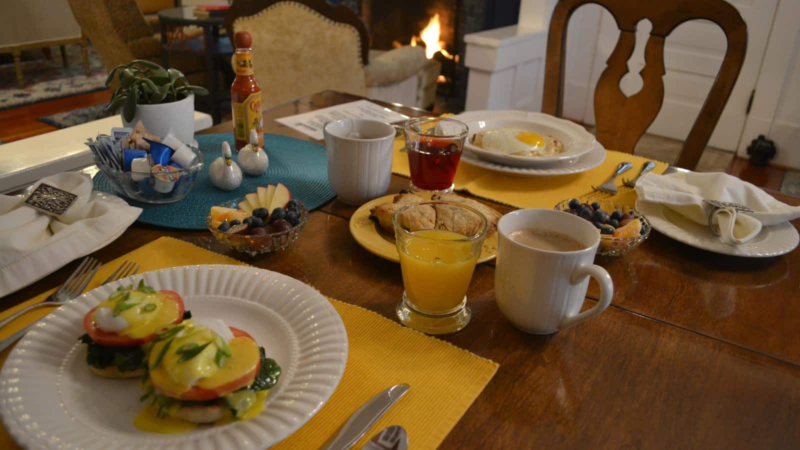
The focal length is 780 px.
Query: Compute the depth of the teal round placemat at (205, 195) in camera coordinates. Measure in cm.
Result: around 105.8 centimetres
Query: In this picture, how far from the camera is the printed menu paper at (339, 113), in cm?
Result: around 139.8 centimetres
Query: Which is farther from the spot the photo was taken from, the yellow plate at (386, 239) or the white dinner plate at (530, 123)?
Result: the white dinner plate
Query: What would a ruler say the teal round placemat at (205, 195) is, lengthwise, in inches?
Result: around 12.9 inches
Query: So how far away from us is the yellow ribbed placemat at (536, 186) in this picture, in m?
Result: around 1.122 metres
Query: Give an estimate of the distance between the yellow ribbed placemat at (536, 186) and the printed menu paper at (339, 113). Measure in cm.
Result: around 43.5 centimetres
